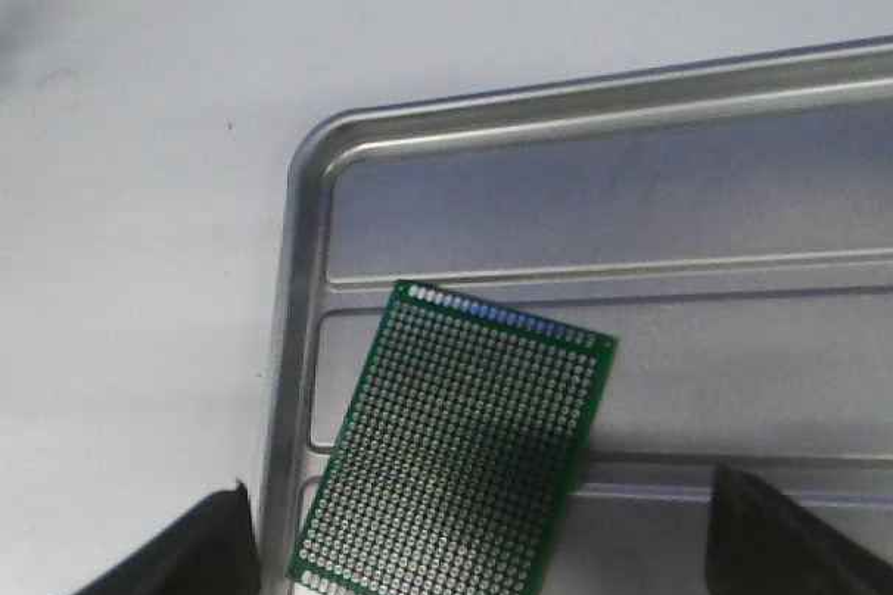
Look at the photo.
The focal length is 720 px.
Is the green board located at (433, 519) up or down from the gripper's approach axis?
down
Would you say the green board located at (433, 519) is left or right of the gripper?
left
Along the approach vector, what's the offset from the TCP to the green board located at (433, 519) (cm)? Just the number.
5.2
